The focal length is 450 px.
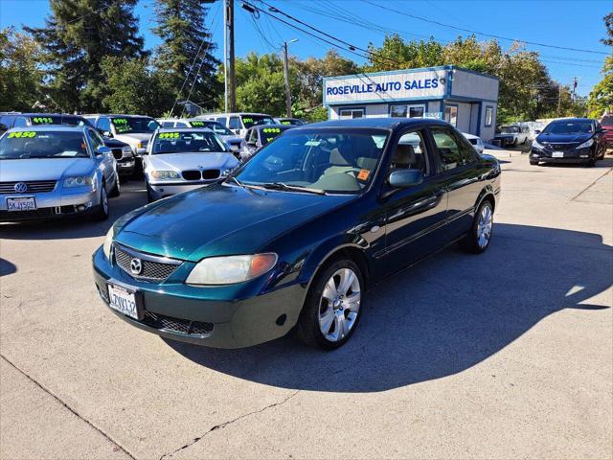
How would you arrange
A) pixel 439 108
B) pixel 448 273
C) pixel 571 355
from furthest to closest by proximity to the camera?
pixel 439 108
pixel 448 273
pixel 571 355

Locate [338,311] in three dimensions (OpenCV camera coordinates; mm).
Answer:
(228, 582, 3234)

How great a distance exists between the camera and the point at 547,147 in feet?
51.8

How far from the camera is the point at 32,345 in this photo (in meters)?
3.39

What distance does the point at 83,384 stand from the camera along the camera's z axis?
9.45ft

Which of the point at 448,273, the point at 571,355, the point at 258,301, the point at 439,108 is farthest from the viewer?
the point at 439,108

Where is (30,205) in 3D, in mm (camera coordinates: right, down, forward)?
(-3804, -336, 6262)

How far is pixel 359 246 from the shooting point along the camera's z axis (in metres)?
3.31

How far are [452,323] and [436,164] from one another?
5.22ft

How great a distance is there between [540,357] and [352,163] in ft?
6.72

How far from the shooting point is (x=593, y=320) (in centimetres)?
379

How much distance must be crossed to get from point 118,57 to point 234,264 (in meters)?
47.8

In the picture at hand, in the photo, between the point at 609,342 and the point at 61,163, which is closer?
the point at 609,342

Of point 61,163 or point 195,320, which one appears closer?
point 195,320

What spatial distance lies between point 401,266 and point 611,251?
141 inches

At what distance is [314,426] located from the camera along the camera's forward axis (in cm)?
248

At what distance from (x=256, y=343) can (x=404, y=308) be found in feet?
5.53

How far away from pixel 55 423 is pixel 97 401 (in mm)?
249

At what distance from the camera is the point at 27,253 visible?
5.77m

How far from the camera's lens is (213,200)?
11.8ft

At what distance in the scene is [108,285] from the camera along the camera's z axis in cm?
303

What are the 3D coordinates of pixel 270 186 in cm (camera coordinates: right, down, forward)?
(-30, -37, 386)

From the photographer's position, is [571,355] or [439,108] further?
[439,108]
